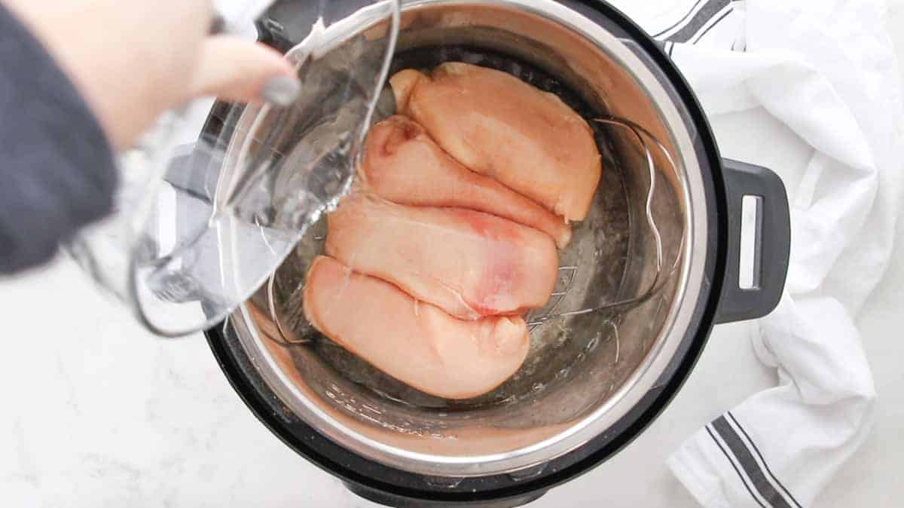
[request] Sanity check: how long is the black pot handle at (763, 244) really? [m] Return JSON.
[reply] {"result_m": 0.083}
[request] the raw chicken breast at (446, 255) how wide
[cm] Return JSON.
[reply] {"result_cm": 5.7}
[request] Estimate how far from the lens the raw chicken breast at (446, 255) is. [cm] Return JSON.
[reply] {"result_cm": 71.5}
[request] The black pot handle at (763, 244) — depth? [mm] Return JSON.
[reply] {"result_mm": 682}
